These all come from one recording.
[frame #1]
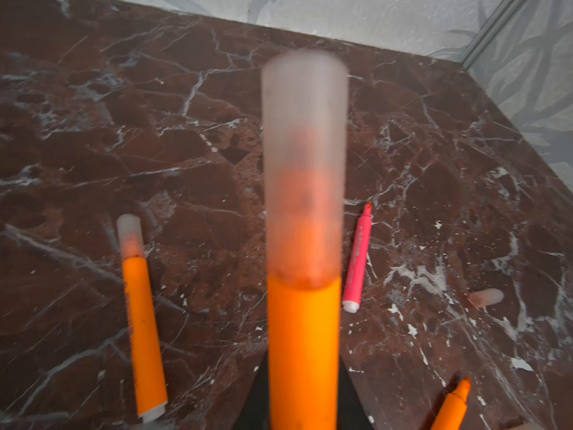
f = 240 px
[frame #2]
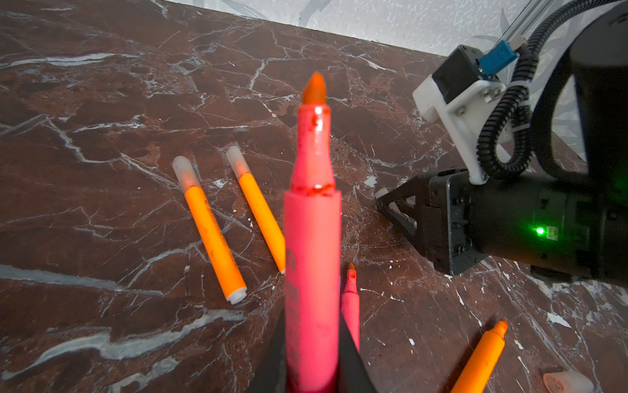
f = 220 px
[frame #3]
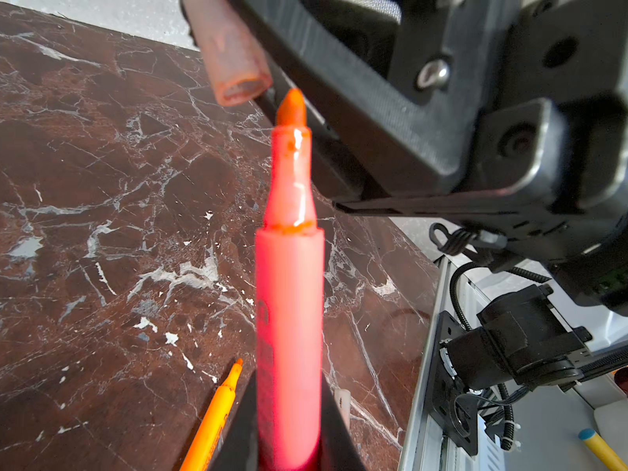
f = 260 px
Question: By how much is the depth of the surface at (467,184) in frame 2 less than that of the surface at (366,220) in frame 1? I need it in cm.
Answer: 10.0 cm

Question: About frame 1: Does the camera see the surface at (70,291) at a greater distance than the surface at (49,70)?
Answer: no

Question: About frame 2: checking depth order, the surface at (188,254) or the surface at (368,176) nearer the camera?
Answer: the surface at (188,254)

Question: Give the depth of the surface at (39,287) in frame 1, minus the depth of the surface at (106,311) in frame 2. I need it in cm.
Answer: 3.3 cm

